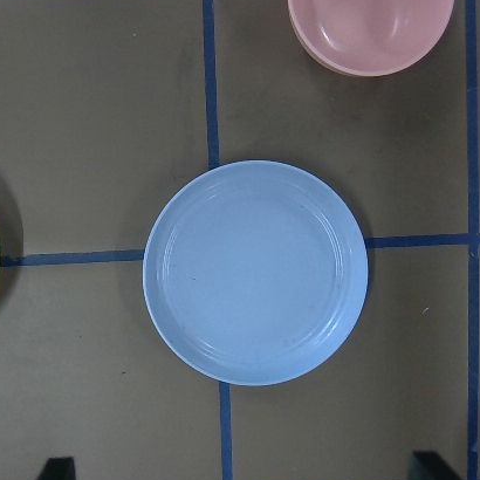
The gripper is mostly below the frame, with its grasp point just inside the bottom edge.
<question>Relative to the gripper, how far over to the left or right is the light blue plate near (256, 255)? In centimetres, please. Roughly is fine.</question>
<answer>4 to the right</answer>
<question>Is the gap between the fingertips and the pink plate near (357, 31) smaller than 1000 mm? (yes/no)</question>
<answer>Yes</answer>
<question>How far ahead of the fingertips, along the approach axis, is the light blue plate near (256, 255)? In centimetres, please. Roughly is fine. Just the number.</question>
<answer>34</answer>
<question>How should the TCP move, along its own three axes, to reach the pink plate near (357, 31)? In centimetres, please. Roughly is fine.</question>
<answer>13 to the right / 23 up / 35 forward</answer>
